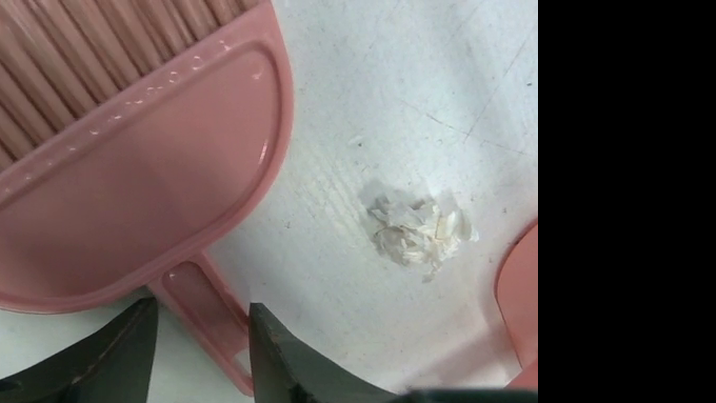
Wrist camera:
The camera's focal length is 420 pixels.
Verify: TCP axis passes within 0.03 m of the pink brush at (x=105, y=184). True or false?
False
